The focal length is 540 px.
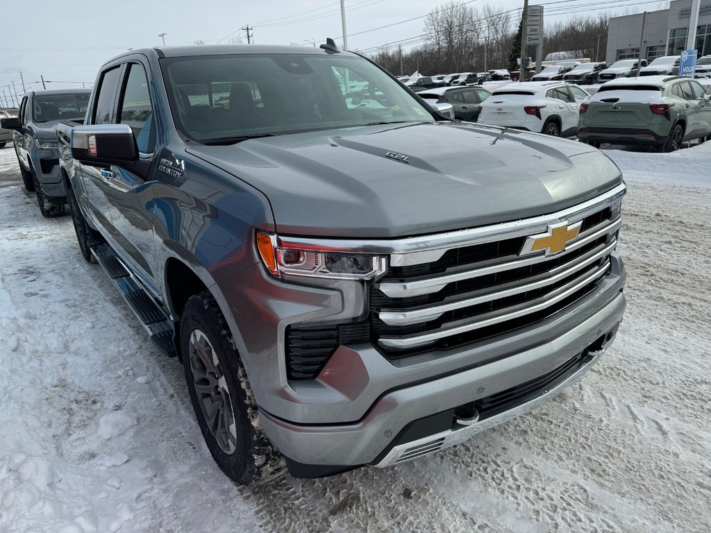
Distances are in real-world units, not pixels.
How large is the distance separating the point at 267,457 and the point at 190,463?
67 cm

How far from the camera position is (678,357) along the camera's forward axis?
3.42m

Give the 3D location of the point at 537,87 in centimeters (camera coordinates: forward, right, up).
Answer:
(1361, 454, 447)

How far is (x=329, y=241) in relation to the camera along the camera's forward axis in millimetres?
1798

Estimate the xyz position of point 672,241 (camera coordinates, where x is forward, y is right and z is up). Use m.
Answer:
(5.57, 3.24, 0.25)

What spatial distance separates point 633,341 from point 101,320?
3987 millimetres

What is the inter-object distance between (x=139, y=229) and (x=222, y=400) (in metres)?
1.26

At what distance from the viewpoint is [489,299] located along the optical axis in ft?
6.48

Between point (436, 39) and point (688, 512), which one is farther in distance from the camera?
point (436, 39)

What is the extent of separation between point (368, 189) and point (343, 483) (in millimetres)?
1414

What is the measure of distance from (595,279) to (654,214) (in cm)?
480

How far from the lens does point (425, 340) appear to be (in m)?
1.89

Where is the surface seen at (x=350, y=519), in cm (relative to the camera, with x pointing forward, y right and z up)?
(231, -2, -107)

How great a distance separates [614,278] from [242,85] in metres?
2.29

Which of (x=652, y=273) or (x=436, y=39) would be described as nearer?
(x=652, y=273)

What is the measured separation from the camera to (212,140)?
109 inches

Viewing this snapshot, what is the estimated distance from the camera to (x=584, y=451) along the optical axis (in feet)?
8.68

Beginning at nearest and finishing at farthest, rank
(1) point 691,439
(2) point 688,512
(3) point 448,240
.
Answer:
(3) point 448,240, (2) point 688,512, (1) point 691,439

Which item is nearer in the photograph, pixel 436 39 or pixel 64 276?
pixel 64 276

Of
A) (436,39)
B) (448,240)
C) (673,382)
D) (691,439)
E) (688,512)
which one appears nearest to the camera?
(448,240)

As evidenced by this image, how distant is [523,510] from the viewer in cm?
231

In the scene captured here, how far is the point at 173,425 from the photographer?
2.98 metres

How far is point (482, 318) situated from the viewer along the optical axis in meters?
2.00
